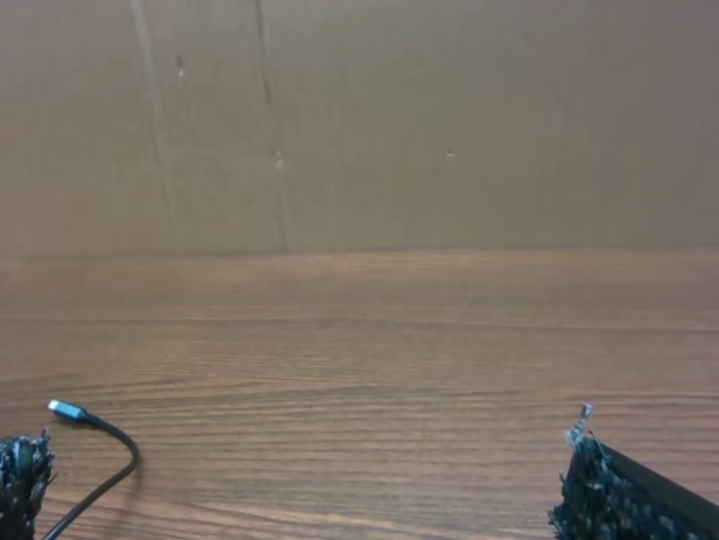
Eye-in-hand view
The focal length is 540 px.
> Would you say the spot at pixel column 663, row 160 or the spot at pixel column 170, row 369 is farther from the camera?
The spot at pixel column 663, row 160.
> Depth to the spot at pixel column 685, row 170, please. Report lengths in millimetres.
Around 572 mm.
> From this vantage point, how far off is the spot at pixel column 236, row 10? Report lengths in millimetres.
Around 551 mm.
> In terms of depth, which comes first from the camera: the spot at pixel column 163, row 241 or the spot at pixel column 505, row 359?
The spot at pixel column 505, row 359.
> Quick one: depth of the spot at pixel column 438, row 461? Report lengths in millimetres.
Around 340 mm.
